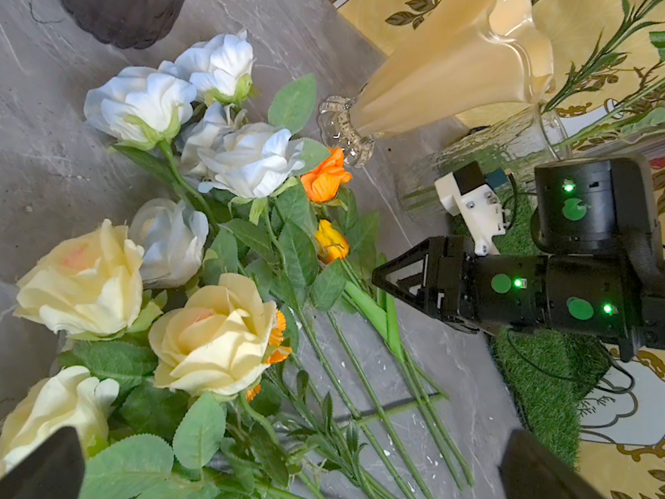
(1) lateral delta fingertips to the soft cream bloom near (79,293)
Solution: 0.109 meters left
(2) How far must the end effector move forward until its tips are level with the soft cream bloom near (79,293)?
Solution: about 0.121 meters
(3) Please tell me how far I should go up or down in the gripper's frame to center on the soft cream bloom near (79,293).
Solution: 0.052 meters down
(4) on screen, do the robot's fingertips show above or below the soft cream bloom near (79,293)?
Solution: below
